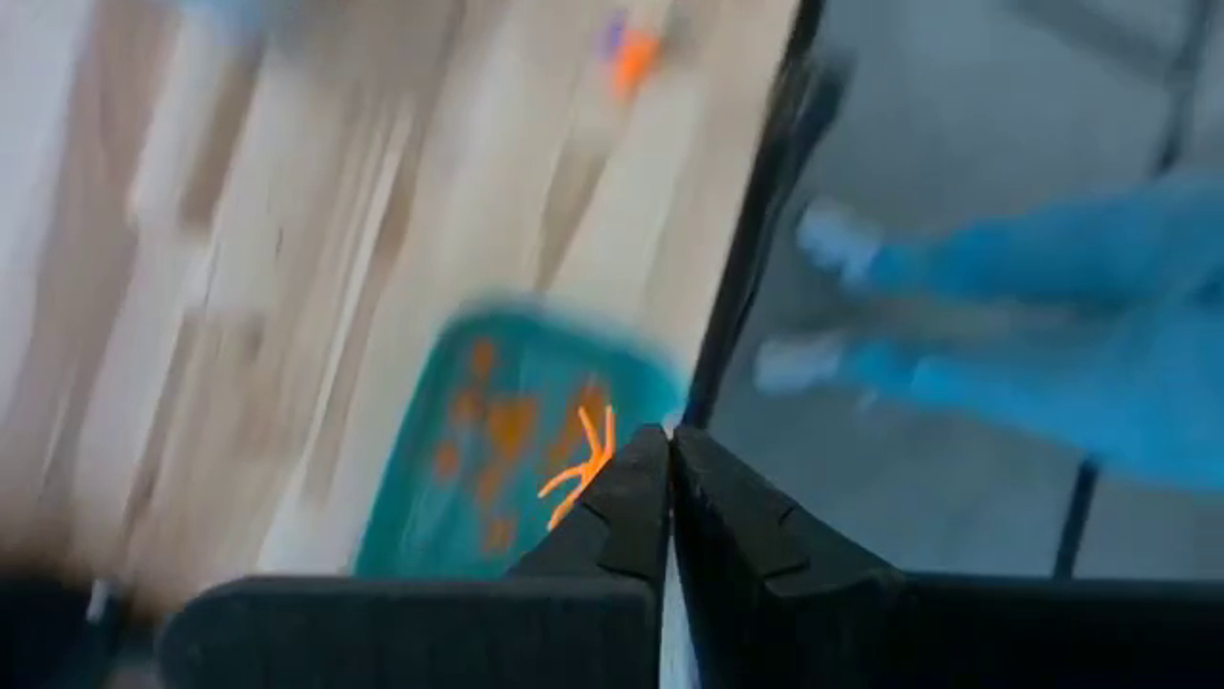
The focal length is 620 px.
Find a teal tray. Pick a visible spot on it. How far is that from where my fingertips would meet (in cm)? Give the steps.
Where the fingertips would meet: at (673, 458), depth ≈ 11.0 cm
Teal tray: at (521, 366), depth ≈ 40.3 cm
Ahead = object depth - fingertip depth = 40.3 - 11.0 = 29.3 cm
Right of the fingertips ≈ -7.1 cm
Down from the fingertips ≈ -0.8 cm
Straight-line distance = sqrt(ahead^2 + right^2 + down^2) = sqrt(29.3^2 + (-7.1)^2 + (-0.8)^2) = 30.2 cm
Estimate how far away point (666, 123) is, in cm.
42.9
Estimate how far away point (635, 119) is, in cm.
42.3
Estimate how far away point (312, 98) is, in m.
0.367
